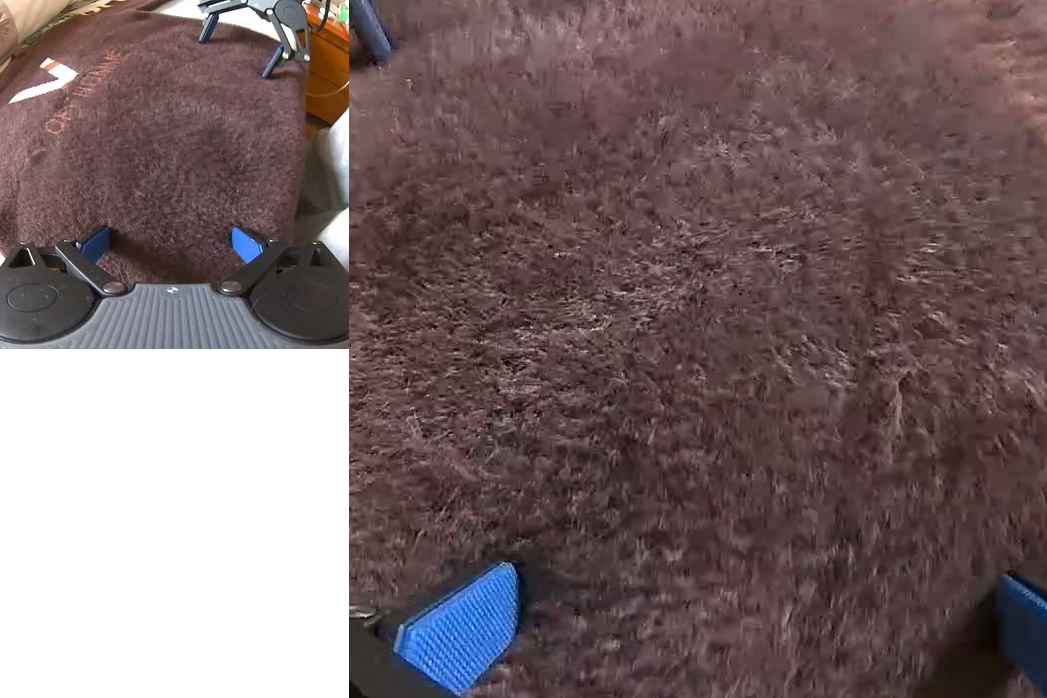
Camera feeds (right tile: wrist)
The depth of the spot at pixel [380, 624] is 0.09 m.
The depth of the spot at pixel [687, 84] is 0.19 m.
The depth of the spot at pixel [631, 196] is 0.17 m.
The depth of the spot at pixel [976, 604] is 0.13 m.
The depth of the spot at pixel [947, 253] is 0.16 m.
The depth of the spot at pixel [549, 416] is 0.15 m.
